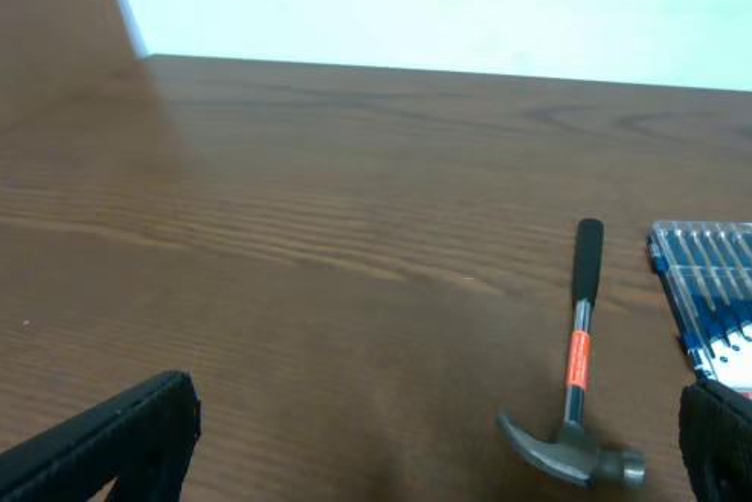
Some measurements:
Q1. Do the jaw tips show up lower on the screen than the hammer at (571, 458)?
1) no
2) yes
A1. 1)

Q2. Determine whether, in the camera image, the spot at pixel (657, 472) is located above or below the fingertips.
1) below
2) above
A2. 1)

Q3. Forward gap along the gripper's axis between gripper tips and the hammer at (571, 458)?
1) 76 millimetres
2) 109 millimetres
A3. 1)

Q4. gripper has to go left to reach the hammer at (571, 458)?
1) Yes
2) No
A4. 2)

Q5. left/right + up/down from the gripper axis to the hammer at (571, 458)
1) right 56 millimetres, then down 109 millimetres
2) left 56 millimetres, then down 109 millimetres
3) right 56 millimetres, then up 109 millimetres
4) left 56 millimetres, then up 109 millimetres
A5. 1)

